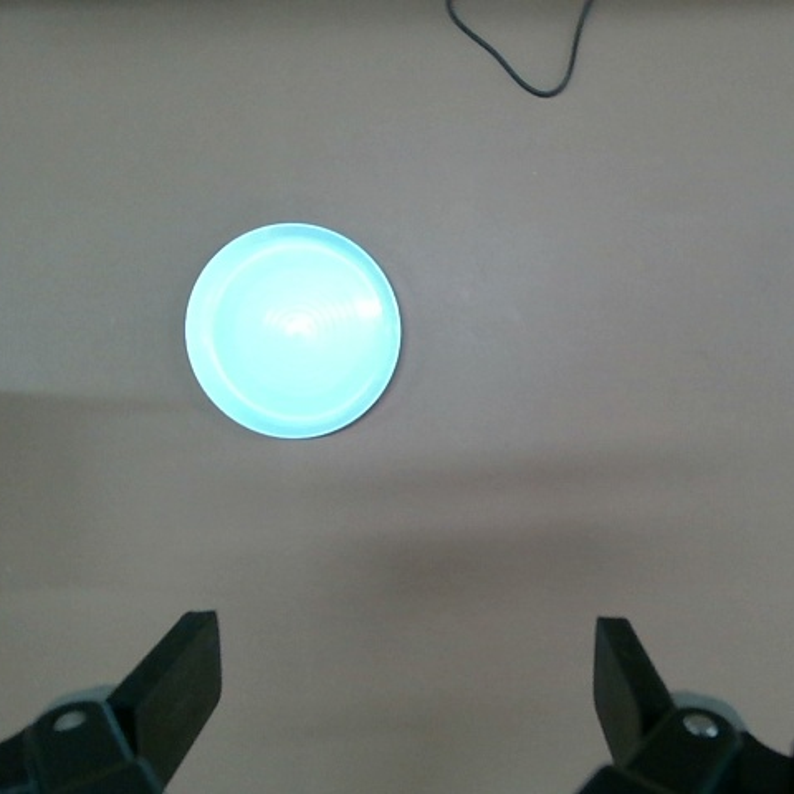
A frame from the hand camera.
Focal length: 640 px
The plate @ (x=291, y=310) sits 17 inches from the gripper's fingertips.
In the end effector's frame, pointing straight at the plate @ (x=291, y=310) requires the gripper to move up.
